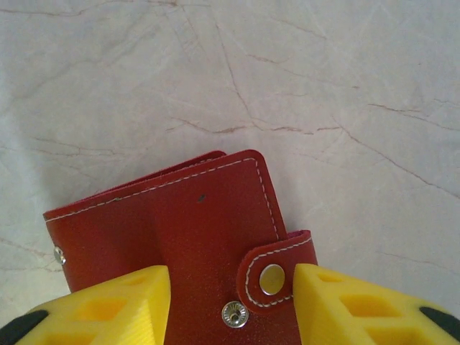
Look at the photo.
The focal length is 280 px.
end effector tip to the bare stud distance	13 mm
